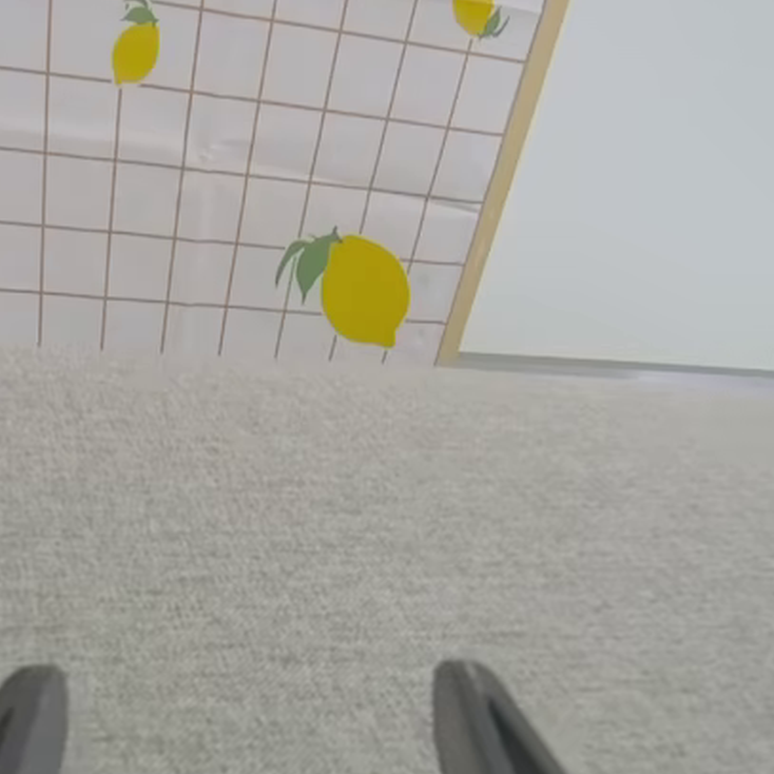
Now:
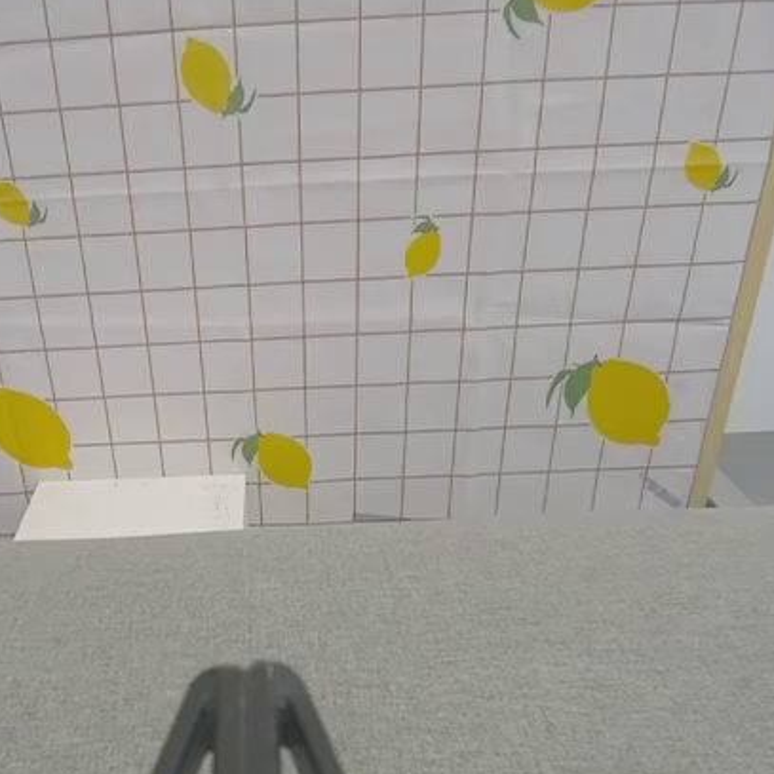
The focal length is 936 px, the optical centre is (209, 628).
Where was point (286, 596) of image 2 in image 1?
out of view
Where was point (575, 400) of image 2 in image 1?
[308, 281]
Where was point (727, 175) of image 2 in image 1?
[497, 21]
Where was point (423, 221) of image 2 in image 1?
[137, 6]
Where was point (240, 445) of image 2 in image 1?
out of view
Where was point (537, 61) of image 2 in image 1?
out of view
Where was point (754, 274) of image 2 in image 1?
[509, 152]
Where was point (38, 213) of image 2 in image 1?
out of view
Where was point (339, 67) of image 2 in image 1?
out of view
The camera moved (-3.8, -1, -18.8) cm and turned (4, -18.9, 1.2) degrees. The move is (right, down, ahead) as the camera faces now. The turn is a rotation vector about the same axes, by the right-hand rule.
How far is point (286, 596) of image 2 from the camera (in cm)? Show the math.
Match in image 1: out of view, so can't triangulate
Depth ≈ 38.2 cm
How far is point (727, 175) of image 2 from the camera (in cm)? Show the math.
Match in image 1: (497, 21)
Lens distortion: too large to triangulate
Depth ≈ 74.3 cm
